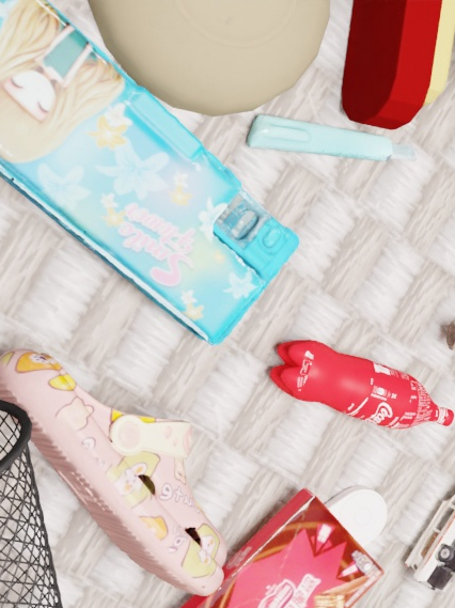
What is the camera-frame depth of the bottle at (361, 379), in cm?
68.6
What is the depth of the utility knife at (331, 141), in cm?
65.7
